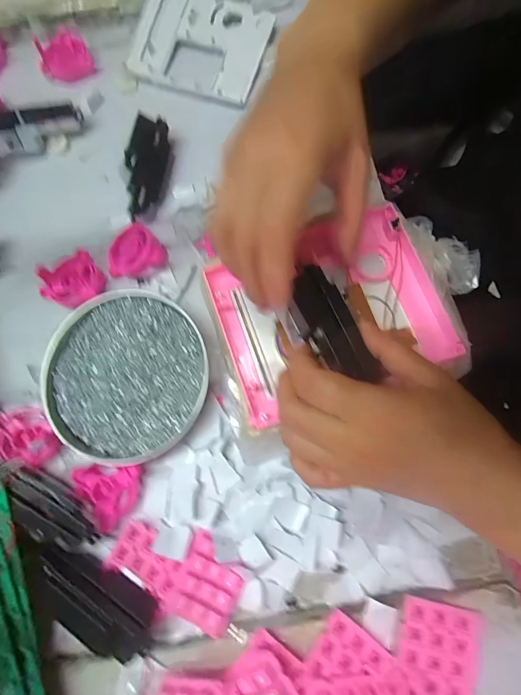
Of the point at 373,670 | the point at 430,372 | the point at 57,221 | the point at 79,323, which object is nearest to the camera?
the point at 430,372

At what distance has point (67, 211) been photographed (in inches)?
13.55

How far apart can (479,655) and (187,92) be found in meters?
0.537

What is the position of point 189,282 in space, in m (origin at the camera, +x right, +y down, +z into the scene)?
(-0.066, -0.060, 0.318)

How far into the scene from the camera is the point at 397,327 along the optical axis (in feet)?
0.879

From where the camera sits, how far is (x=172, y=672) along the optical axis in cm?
23.7

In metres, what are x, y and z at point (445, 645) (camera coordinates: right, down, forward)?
(0.124, 0.200, 0.230)

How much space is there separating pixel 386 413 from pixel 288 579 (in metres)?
0.166

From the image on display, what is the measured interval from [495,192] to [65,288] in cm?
42.9

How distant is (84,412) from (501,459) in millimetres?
290

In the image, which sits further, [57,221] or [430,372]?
[57,221]

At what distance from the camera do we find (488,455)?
0.171m

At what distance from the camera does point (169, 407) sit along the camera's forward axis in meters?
0.283

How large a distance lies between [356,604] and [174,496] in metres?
0.159

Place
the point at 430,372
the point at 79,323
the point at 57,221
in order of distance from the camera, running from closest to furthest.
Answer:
1. the point at 430,372
2. the point at 79,323
3. the point at 57,221

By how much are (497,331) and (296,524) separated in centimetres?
28.6

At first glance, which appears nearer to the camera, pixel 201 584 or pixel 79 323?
pixel 201 584

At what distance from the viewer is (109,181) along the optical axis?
13.59 inches

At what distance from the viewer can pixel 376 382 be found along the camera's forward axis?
0.708 feet

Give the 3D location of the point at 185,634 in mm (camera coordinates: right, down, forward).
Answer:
(-54, 209, 249)

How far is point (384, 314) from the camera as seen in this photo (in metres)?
0.272

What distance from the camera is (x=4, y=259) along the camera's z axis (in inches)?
12.96

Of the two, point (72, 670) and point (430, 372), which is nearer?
point (430, 372)
